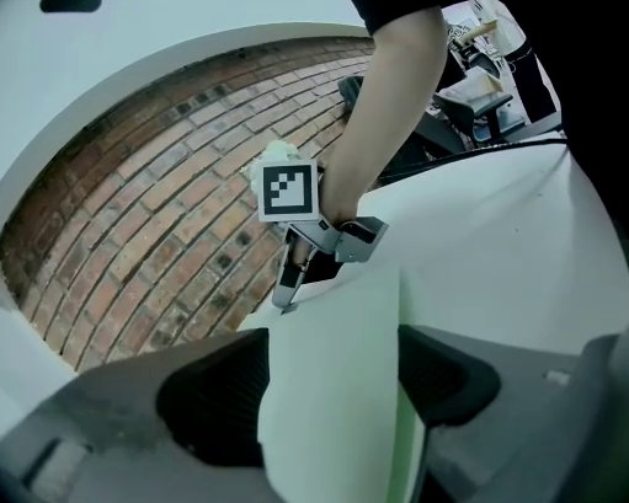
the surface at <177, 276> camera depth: 401 mm
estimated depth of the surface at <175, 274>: 397 mm
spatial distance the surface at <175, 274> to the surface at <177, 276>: 7 mm
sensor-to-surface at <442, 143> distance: 540 mm
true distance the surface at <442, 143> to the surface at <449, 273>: 654 mm
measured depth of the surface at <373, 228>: 217 mm
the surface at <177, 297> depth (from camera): 398 mm
